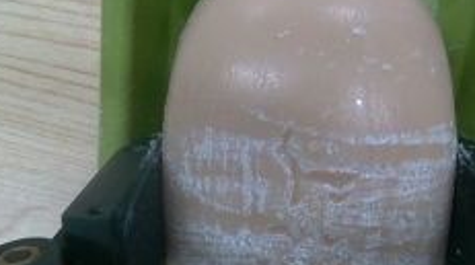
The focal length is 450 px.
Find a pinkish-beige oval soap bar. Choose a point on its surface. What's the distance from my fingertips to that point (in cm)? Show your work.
Where the fingertips would meet: at (310, 179), depth ≈ 11.2 cm
Pinkish-beige oval soap bar: at (309, 120), depth ≈ 6.9 cm
Forward = object depth − fingertip depth = 6.9 − 11.2 = -4.3 cm
Right of the fingertips ≈ -0.4 cm
Down from the fingertips ≈ -1.2 cm
Distance = √(forward² + right² + down²) = √((-4.3)² + (-0.4)² + (-1.2)²) = 4.5 cm
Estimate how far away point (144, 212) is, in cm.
7.3
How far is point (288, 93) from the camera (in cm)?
6.8
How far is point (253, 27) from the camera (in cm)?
6.9
